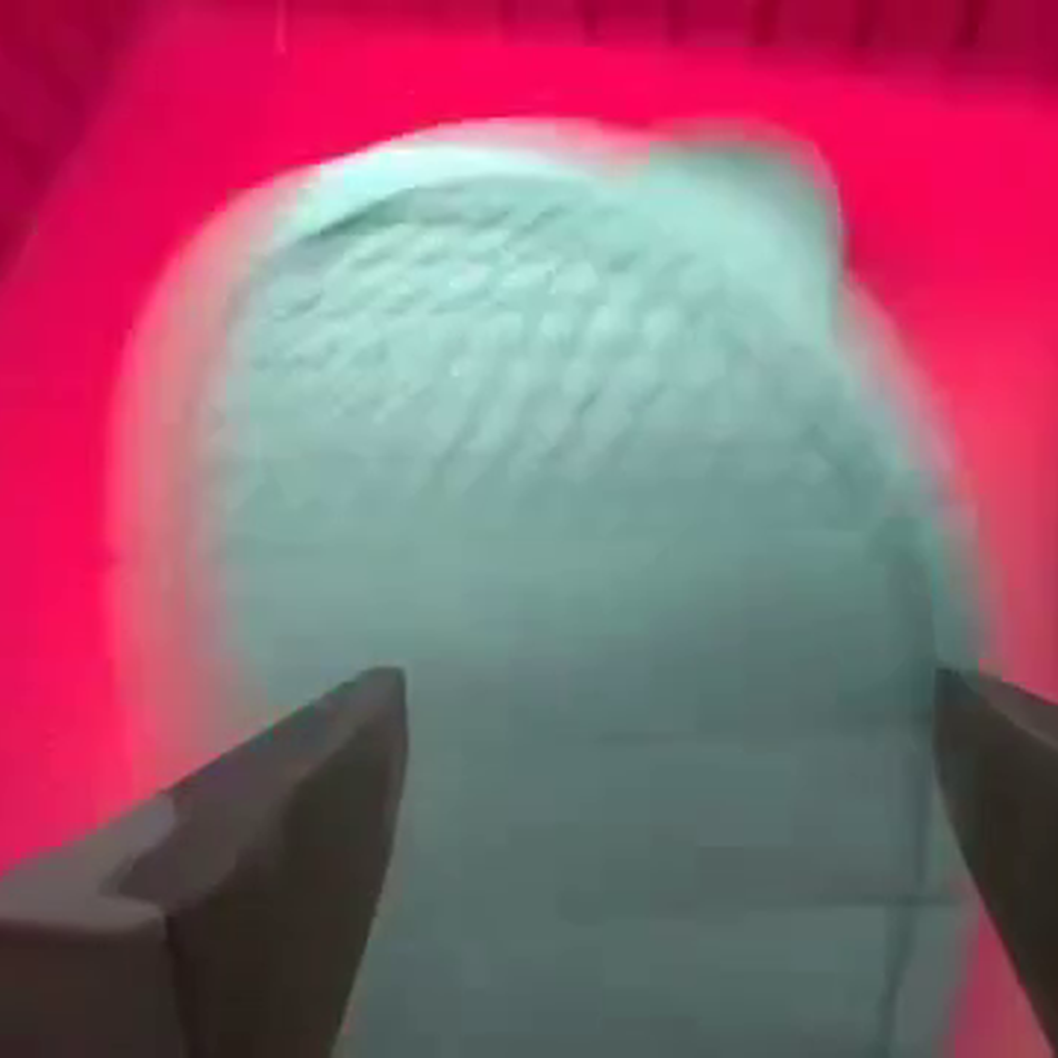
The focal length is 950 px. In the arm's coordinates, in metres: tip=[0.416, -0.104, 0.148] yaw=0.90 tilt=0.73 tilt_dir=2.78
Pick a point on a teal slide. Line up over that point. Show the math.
Teal slide: pixel (542, 504)
Going straight down, the gripper lands at: (700, 709)
Offset right in the image: about -0.017 m
Offset up in the image: about 0.023 m
Image right, in the arm's axes = (cos(yaw), sin(yaw)) = (cos(0.90), sin(0.90)) = (0.622, 0.783)
Image up, in the arm's axes = (-sin(yaw), cos(yaw)) = (-0.783, 0.622)
Move = offset right * image right + offset up * image up = -0.017 * (0.622, 0.783) + 0.023 * (-0.783, 0.622) = (-0.029, 0.001) m
Target = tip + move = (0.416, -0.104) + (-0.029, 0.001) = (0.387, -0.103) m
Distance to move = sqrt((-0.029)^2 + 0.001^2) = 0.029 m
Already lined up (within 0.02 m)? 0.029 >= 0.02, so no
